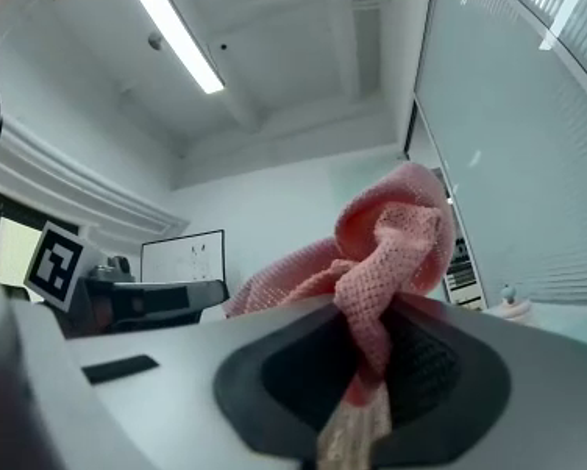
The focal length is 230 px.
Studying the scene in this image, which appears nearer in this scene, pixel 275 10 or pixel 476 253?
pixel 476 253

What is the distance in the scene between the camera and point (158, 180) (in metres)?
3.152

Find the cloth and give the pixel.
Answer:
(370,253)

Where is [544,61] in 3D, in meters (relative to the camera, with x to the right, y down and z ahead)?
(0.666, -0.452, 0.284)

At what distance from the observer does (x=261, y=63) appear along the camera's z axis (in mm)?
2287

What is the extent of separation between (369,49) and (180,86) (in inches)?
90.29

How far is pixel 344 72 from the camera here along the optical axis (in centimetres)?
228.1

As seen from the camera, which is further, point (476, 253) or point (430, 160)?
point (430, 160)

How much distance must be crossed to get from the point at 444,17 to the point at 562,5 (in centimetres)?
77.1

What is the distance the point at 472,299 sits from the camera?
81.74 inches

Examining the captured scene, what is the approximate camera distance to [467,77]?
700 mm

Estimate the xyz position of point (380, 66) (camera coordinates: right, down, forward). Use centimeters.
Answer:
(97.0, -206.6, 227.2)

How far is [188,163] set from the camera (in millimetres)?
3372

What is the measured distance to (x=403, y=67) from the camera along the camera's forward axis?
1473mm

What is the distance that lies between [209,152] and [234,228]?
124.5 cm

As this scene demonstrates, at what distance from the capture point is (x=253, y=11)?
5.553ft

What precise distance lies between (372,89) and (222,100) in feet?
6.442

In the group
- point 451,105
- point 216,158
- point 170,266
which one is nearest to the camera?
point 451,105
